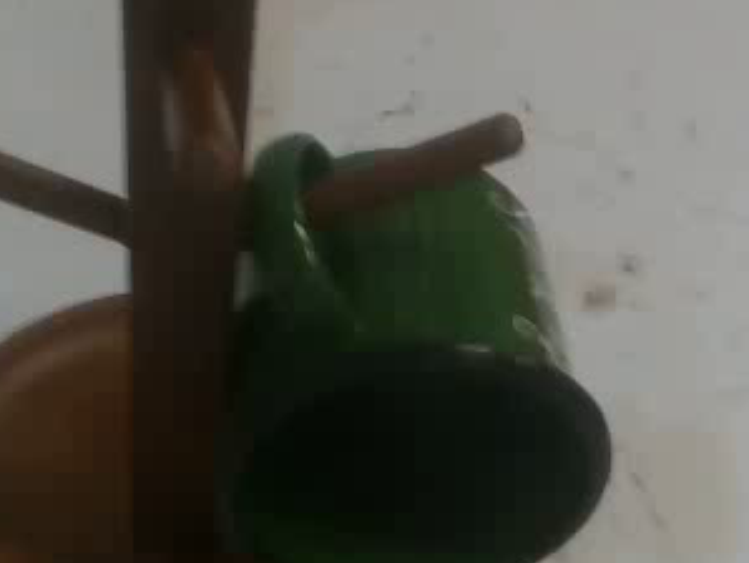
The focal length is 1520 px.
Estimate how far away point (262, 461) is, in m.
0.364
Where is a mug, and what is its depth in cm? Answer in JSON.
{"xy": [423, 451], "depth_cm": 38.9}
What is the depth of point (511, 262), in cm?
34.8
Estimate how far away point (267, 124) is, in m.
0.530
